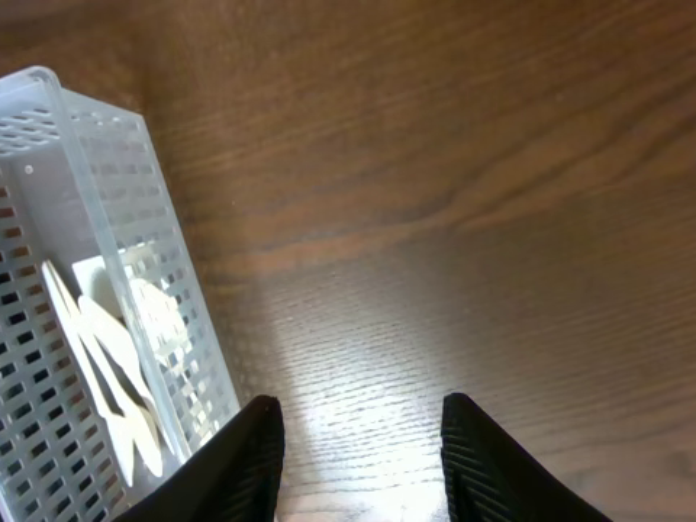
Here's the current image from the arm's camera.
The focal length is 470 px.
Query: How far away along the pointing direction is the white container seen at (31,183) from the gripper fingertips?
a) 7.3 centimetres
b) 13.1 centimetres
c) 23.5 centimetres
Result: c) 23.5 centimetres
Query: Need the left-right offset of the white container wrt the fingertips.
a) right by 22.0 centimetres
b) left by 22.0 centimetres
Result: b) left by 22.0 centimetres
